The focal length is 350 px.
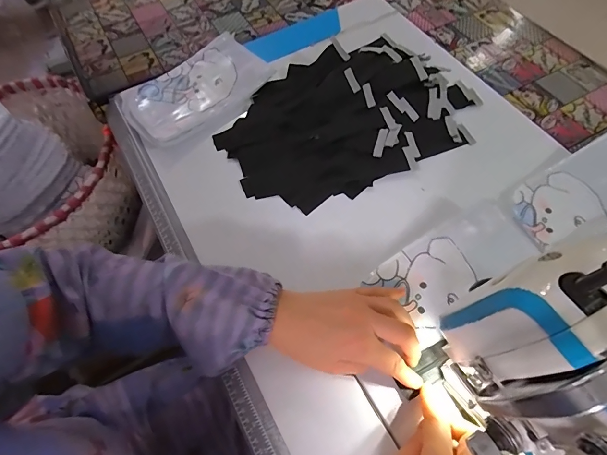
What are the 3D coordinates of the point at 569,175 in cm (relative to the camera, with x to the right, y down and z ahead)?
(33.2, -6.5, 46.4)

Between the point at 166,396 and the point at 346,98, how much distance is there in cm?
47.4

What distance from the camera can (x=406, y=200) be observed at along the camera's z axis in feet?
1.476

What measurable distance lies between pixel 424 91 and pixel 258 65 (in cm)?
25.3

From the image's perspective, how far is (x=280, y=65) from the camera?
542mm

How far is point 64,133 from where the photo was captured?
77.4 centimetres

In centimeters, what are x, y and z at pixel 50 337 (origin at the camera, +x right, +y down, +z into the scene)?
(-22.5, 9.8, 29.4)

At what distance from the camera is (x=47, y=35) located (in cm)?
169.8

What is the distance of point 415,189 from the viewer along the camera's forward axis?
18.03 inches

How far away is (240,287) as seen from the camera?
338 mm

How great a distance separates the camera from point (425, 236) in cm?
41.3

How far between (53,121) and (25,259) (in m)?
0.589

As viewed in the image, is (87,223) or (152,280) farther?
(87,223)

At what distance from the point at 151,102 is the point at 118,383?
16.96 inches

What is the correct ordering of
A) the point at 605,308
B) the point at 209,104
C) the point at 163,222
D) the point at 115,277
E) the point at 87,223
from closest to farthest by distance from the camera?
the point at 605,308 < the point at 115,277 < the point at 163,222 < the point at 209,104 < the point at 87,223

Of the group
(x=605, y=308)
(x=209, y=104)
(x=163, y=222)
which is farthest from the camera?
(x=209, y=104)

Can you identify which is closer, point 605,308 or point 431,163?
point 605,308

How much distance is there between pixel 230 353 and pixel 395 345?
6.17 inches

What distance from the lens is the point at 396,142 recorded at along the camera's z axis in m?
0.467

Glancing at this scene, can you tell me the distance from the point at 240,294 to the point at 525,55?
59.9cm

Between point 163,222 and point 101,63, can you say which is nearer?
point 163,222

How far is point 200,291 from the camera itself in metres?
0.331

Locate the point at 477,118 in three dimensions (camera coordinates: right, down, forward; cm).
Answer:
(24.4, -15.4, 51.3)
